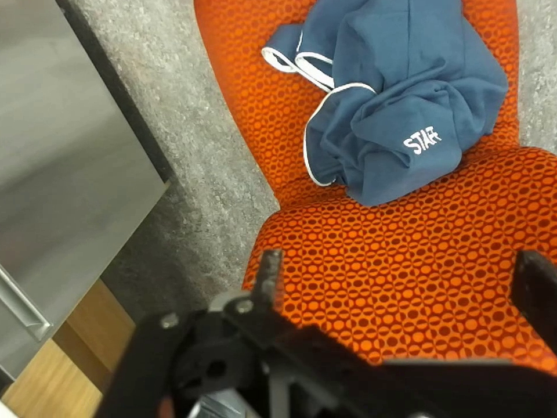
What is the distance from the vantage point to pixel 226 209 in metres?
1.48

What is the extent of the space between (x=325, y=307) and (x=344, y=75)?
0.37m

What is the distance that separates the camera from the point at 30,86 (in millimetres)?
950

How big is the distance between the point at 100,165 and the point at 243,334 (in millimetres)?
1079

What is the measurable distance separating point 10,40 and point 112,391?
41.94 inches

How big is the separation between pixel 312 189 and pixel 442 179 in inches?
10.25

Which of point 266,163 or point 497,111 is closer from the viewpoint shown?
point 497,111

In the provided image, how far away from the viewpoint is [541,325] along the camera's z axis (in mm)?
132

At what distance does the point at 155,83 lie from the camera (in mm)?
1296

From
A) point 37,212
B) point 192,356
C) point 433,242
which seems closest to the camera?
point 192,356

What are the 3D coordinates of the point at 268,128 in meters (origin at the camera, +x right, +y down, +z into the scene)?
(-0.017, -0.146, 0.775)

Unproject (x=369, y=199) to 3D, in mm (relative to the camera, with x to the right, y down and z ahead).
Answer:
(122, -13, 564)

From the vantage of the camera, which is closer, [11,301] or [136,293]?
[11,301]

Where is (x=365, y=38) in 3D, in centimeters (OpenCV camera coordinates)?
(12.3, -24.2, 59.7)

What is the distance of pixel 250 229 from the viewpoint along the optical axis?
4.938 ft

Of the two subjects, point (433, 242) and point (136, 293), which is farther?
point (136, 293)

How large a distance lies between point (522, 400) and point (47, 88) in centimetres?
111.6

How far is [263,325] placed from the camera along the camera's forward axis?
108 mm

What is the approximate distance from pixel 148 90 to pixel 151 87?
0.01 m

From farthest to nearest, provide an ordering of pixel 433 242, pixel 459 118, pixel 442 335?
pixel 459 118
pixel 433 242
pixel 442 335

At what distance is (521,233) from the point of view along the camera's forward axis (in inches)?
19.25

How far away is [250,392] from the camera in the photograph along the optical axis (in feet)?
0.37

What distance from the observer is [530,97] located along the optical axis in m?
1.14
